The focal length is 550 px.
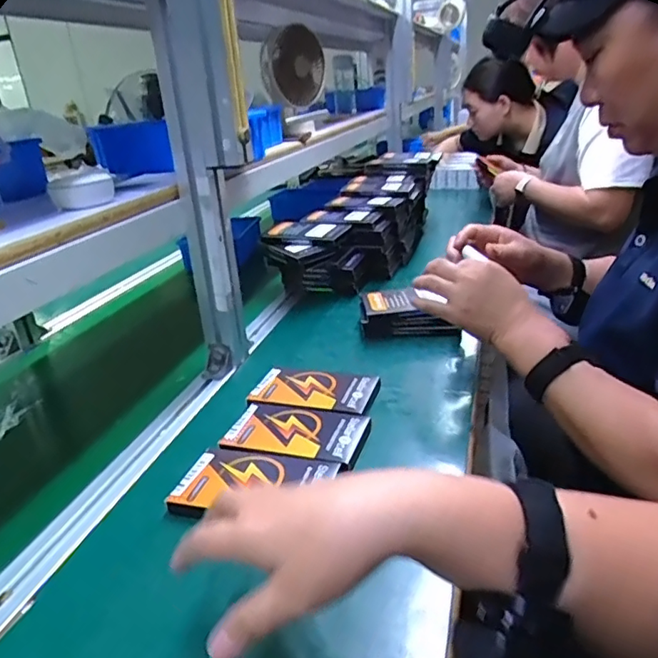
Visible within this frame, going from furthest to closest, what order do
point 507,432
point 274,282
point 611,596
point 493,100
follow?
1. point 493,100
2. point 274,282
3. point 507,432
4. point 611,596

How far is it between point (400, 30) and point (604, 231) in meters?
0.729

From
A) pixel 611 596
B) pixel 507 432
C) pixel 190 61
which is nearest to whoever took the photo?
pixel 611 596

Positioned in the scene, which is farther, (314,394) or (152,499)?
(314,394)

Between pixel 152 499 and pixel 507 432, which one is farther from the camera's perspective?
pixel 507 432

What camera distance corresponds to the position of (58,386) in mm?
859

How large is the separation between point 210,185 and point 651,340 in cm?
47.5

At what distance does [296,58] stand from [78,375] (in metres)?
0.669

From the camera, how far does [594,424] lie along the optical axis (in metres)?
0.483

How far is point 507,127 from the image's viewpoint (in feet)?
5.062

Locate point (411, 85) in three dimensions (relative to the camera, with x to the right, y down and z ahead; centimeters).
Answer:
(22.4, -66.3, 149.7)

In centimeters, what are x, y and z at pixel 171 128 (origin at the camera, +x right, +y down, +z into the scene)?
(-16.9, -21.5, 59.0)

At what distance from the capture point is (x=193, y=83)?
566mm

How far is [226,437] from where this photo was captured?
551mm

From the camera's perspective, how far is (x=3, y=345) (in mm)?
802

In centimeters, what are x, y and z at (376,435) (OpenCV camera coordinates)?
(4.8, 10.7, 55.4)

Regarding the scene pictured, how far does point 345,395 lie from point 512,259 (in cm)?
28.5

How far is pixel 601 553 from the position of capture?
0.285 meters

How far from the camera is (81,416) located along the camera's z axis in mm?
891

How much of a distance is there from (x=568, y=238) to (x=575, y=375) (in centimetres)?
78.1

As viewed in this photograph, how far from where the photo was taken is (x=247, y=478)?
48.1 centimetres

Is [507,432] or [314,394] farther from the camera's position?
[507,432]

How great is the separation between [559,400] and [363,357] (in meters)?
0.252
